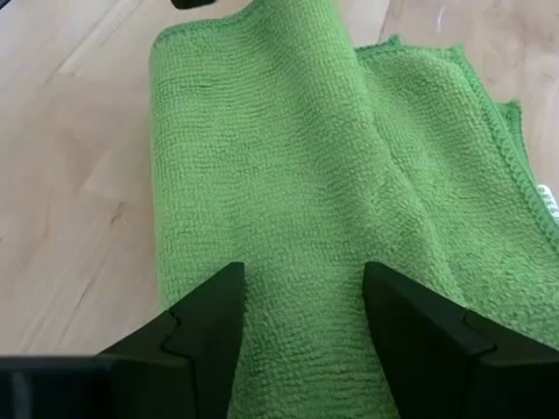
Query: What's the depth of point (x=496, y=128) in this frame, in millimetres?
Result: 140 millimetres
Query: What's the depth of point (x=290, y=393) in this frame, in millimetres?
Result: 100 millimetres
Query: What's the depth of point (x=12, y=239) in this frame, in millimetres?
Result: 132 millimetres
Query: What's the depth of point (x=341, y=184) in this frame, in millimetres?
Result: 127 millimetres
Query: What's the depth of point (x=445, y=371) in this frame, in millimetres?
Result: 66 millimetres
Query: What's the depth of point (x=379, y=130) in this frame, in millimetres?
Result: 145 millimetres
